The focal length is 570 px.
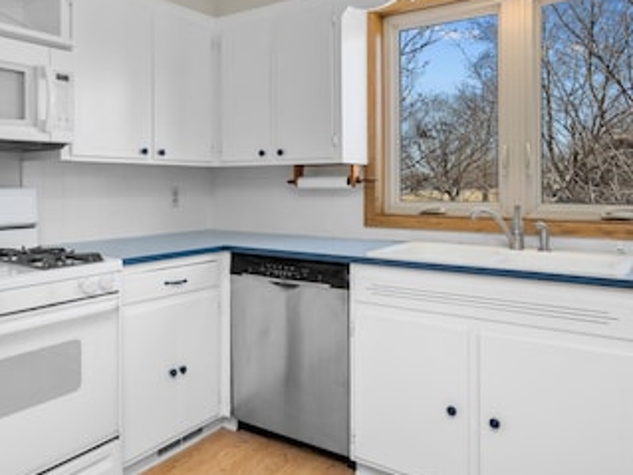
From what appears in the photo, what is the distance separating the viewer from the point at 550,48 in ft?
8.93

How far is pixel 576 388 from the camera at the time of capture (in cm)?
214

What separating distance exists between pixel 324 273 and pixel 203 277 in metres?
0.59

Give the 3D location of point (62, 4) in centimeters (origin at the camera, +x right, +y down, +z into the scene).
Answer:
(-114, -104, 230)

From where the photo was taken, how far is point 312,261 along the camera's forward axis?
2610 millimetres

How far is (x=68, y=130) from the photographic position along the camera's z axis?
7.54ft

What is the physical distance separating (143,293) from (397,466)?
126cm

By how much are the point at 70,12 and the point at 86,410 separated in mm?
1690

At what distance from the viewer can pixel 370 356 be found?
252cm

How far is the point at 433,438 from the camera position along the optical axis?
2.42m

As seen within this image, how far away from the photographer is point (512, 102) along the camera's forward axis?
2.80 metres

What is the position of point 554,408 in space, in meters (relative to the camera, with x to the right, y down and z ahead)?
(0.78, 0.56, 2.17)

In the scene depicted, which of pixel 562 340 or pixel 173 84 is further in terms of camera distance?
pixel 173 84

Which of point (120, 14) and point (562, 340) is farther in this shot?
point (120, 14)

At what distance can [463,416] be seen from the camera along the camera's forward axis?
2349 millimetres

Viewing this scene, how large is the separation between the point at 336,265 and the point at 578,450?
1.04m

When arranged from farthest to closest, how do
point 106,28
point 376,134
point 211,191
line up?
point 211,191, point 376,134, point 106,28

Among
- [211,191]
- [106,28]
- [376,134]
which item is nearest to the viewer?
[106,28]

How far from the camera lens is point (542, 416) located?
220cm

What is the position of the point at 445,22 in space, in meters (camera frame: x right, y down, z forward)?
(0.64, -1.10, 2.94)

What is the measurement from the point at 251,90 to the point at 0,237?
1.53 metres

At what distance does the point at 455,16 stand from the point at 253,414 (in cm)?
221

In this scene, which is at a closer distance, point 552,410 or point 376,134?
point 552,410
